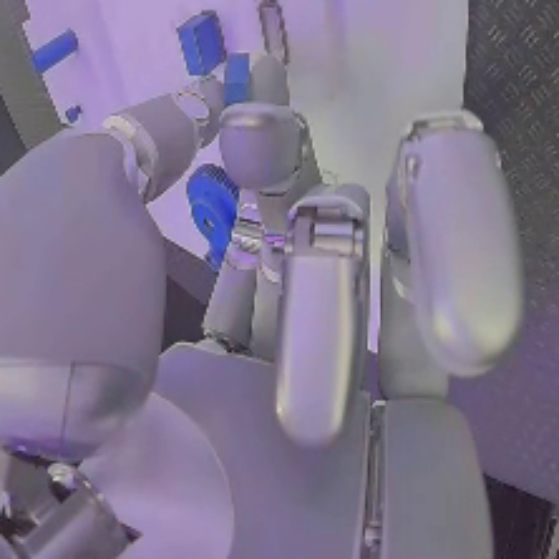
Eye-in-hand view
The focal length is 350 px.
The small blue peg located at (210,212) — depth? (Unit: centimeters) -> Around 23.0 centimeters
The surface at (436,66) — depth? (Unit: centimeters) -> Around 11.3 centimeters
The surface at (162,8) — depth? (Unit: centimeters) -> Around 15.2 centimeters
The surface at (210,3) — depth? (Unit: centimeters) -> Around 13.4 centimeters
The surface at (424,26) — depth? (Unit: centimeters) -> Around 10.5 centimeters
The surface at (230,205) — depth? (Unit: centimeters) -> Around 21.8 centimeters
